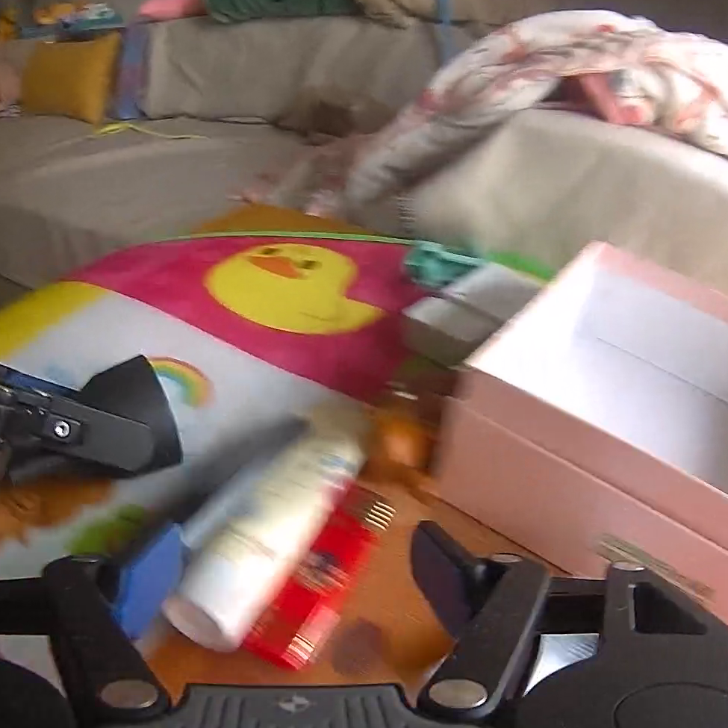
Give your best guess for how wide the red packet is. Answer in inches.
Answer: 0.8 inches
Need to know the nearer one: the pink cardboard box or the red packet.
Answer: The red packet
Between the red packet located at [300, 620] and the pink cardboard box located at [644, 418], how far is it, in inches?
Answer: 8.9 inches
